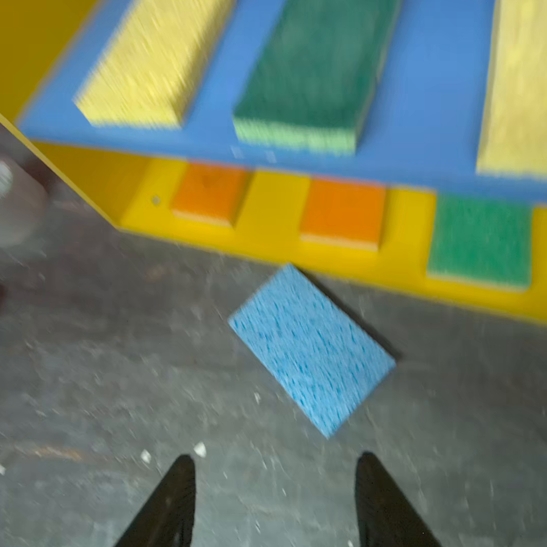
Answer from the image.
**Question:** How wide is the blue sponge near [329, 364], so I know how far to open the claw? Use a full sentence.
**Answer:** In reality, the blue sponge near [329, 364] is 7.5 centimeters wide.

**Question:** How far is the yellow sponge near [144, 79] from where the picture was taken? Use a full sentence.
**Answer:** In this image, the depth of the yellow sponge near [144, 79] is roughly 22.9 centimeters.

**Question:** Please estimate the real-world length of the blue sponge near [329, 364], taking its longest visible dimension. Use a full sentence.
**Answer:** Based on the photo, the length of the blue sponge near [329, 364] is estimated at 12.1 centimeters.

